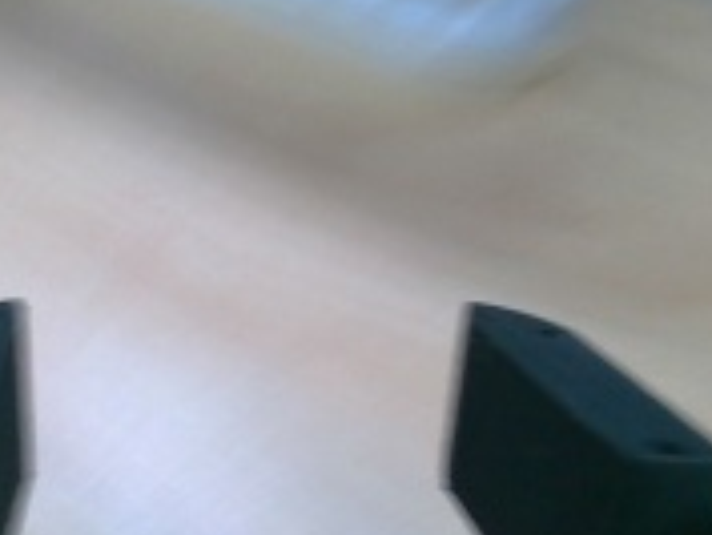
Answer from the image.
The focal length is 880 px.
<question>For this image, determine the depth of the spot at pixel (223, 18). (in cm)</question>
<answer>26.7 centimeters</answer>
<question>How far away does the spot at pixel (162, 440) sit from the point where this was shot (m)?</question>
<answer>0.158 meters</answer>
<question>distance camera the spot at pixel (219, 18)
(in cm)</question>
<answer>26.7 centimeters</answer>
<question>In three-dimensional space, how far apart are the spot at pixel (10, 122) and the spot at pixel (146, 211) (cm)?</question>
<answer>4.9 centimeters</answer>
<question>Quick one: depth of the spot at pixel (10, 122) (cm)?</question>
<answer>21.5 centimeters</answer>
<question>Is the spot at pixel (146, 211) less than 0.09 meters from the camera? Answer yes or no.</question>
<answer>No</answer>
